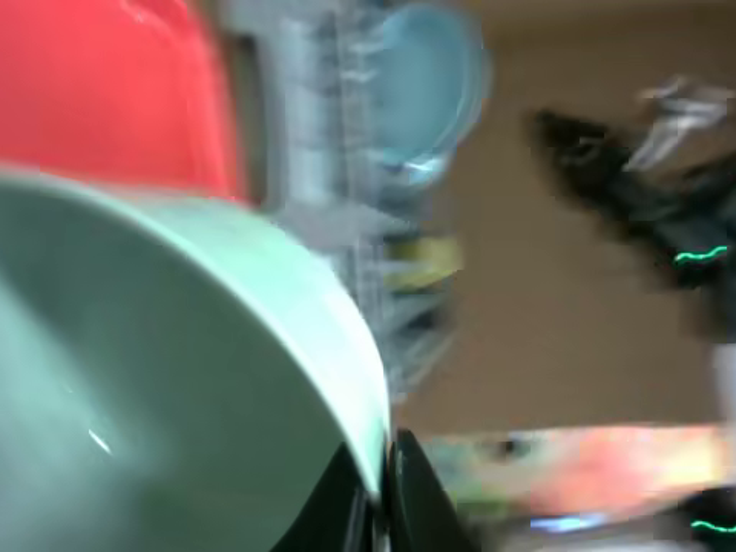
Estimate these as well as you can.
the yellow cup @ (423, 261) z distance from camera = 75.6 centimetres
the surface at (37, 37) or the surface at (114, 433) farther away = the surface at (37, 37)
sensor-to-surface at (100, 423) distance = 13.2 centimetres
